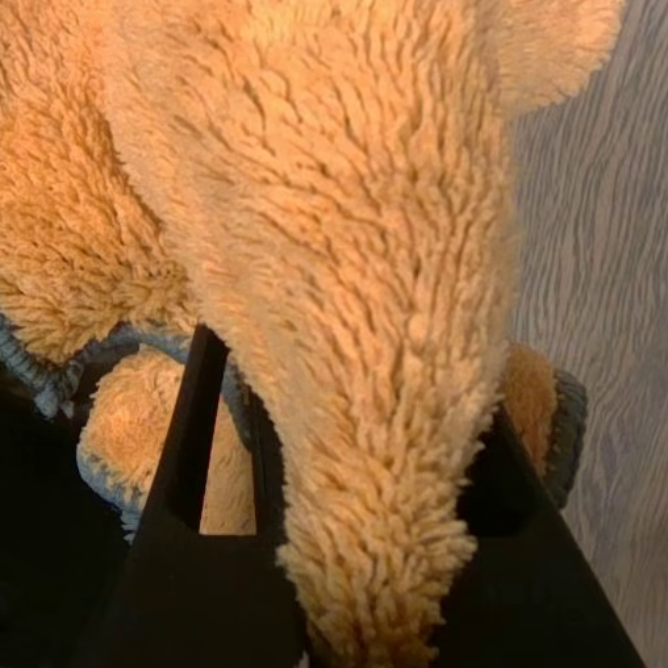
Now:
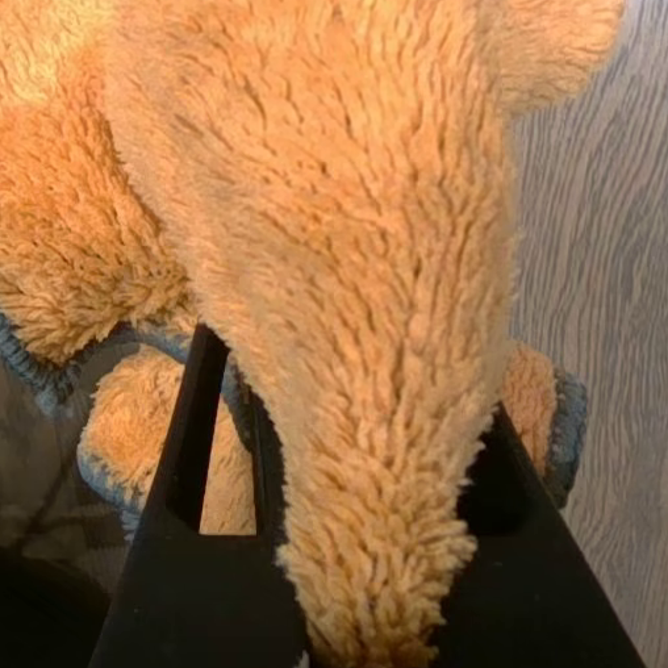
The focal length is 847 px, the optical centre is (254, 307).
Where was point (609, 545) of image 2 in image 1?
[622, 402]
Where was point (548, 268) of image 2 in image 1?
[589, 117]
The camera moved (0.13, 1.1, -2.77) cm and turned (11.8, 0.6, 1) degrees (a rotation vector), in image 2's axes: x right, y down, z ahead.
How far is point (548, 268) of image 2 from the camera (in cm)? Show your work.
Match in image 1: (589, 117)
Lens distortion: small
With the camera's turn undone = (589, 117) rotated by (-11.8, -0.6, -1) degrees = (569, 289)
Parallax in x = 569 - 548 = 21 px
Pixels from centre = 569 - 254 = 315 px
Depth = (focal length * move right - pixels from centre * move ahead) / parallax = (847 * 0.13 - 315 * (-2.77)) / 21 = (110.11 - (-872.55)) / 21 = 982.66 / 21 = 46.8 cm
